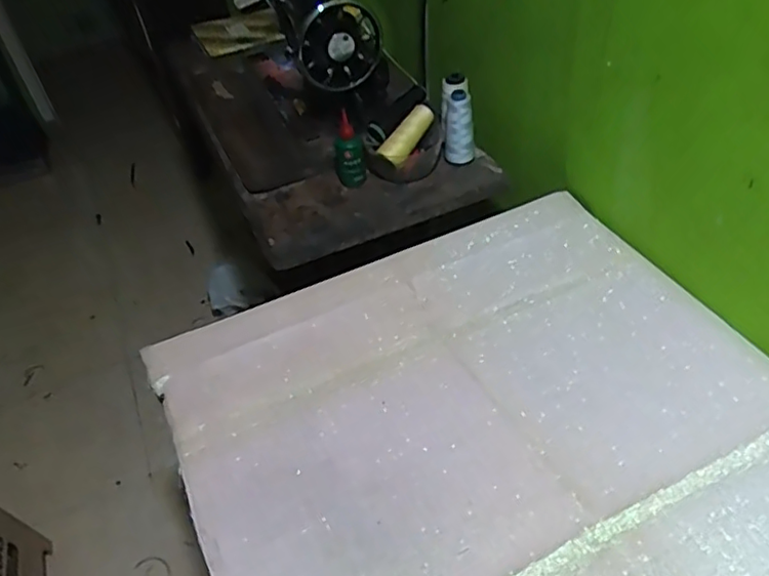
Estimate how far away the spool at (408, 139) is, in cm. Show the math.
Edges: (431, 109), (386, 160)
True span ≈ 10.4 cm
Span in pixels = √((431 − 386)² + (160 − 109)²) = 68 px
Focal length ≈ 630 px
Depth = focal length × true span ÷ span in pixels = 630 × 10.4 ÷ 68 = 96.4 cm
